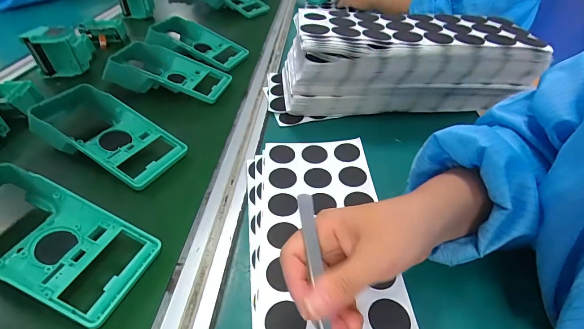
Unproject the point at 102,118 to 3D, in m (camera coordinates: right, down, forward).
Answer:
(-0.259, -0.063, 0.432)

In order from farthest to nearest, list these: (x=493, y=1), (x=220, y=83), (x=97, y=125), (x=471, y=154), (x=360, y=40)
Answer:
1. (x=493, y=1)
2. (x=220, y=83)
3. (x=97, y=125)
4. (x=360, y=40)
5. (x=471, y=154)

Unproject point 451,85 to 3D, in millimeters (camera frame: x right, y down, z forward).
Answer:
(204, -101, 404)

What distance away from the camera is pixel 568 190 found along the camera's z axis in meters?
0.198

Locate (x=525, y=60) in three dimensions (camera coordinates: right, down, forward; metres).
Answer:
(0.284, -0.125, 0.384)

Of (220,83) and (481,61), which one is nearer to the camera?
(481,61)

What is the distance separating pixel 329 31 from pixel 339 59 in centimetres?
3.7

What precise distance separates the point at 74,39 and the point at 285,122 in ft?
1.276

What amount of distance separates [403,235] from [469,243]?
7.2 centimetres

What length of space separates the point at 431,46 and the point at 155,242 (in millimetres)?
362

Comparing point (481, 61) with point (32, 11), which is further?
point (32, 11)

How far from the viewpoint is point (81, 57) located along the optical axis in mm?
538

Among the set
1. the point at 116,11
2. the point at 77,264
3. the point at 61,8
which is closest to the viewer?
the point at 77,264

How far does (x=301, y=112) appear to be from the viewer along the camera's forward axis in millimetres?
426

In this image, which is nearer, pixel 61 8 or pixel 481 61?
pixel 481 61

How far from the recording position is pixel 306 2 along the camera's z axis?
2.804ft

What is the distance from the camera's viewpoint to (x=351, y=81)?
15.45 inches

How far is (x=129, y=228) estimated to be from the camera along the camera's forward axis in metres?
0.281

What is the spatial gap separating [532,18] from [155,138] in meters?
0.887

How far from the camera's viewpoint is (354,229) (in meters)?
0.204

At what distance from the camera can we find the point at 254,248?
27.9 cm

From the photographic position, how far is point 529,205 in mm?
222

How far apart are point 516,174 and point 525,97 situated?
0.127 metres
